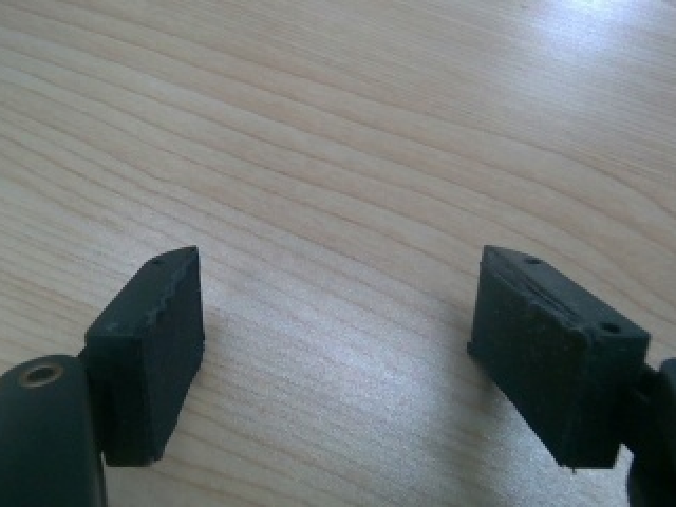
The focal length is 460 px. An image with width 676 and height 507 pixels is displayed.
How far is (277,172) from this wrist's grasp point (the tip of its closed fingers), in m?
0.039

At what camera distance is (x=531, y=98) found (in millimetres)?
152

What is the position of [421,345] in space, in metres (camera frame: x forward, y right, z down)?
(0.108, 0.019, 0.021)

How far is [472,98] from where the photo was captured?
0.495 ft

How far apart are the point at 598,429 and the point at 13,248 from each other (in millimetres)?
132

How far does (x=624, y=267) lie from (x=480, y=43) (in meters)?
0.092

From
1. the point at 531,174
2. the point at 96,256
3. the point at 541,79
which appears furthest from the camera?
the point at 541,79

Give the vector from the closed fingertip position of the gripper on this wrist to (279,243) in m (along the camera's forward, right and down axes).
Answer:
(0.006, -0.014, -0.009)

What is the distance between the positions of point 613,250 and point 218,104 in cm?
12.0

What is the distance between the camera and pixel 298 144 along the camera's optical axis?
137 mm

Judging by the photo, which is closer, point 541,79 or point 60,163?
point 60,163

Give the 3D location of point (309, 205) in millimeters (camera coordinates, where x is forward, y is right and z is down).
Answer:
(126, -8, -13)

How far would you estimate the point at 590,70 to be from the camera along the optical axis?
161mm

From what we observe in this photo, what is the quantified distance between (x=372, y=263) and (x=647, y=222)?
7.6 centimetres

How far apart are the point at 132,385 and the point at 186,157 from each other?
0.084 meters

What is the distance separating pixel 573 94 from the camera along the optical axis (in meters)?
0.155

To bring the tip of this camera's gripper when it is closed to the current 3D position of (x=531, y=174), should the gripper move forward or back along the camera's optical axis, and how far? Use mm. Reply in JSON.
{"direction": "forward", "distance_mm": 24}

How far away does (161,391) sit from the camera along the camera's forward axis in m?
0.069

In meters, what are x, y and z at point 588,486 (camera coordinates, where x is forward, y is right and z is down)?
(0.096, 0.050, 0.047)

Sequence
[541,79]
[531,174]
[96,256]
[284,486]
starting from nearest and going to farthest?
[284,486], [96,256], [531,174], [541,79]

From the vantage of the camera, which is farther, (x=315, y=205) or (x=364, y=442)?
(x=315, y=205)

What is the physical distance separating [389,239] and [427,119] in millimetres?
47

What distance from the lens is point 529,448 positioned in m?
0.099

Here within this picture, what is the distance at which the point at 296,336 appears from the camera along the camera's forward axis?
0.107 m

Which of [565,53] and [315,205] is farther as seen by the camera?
[565,53]

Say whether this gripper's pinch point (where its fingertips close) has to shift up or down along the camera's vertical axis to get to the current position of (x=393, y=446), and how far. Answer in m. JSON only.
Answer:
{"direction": "down", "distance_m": 0.034}

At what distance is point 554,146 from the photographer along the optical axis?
142mm
